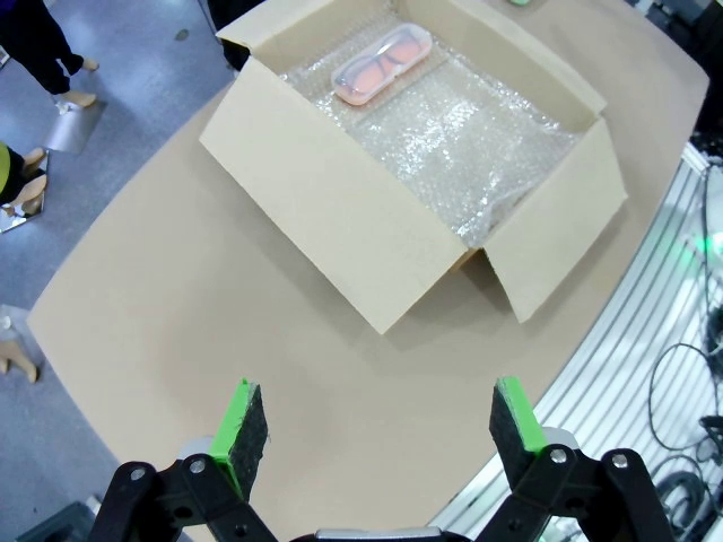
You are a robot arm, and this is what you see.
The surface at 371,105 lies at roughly 51.0 centimeters from the camera.
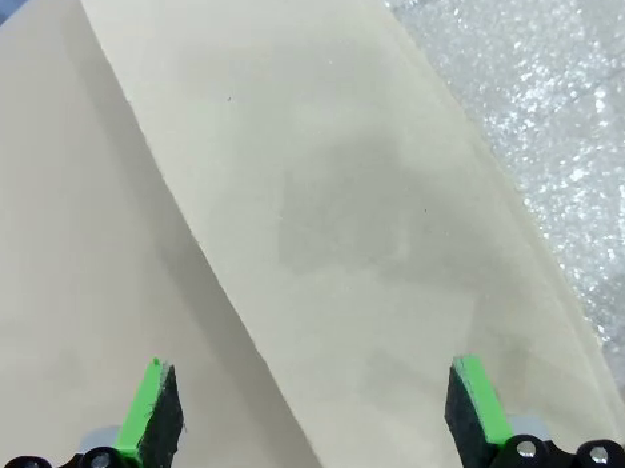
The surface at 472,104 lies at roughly 23.6 centimeters from the camera.
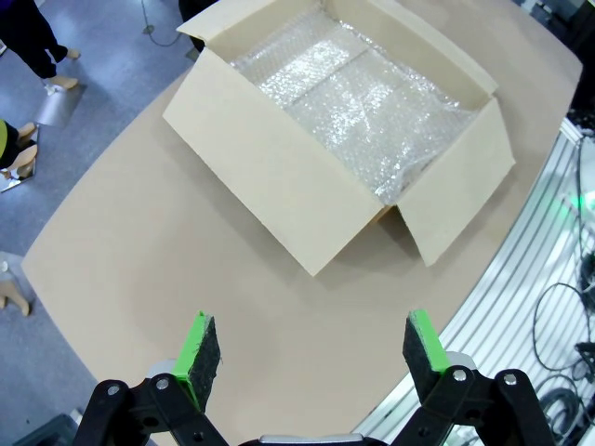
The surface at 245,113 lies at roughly 42.5 centimeters from the camera.
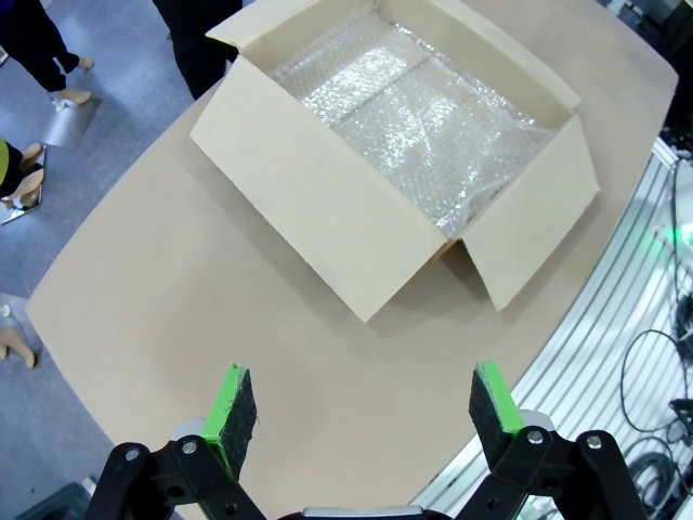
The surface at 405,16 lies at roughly 51.1 centimeters from the camera.
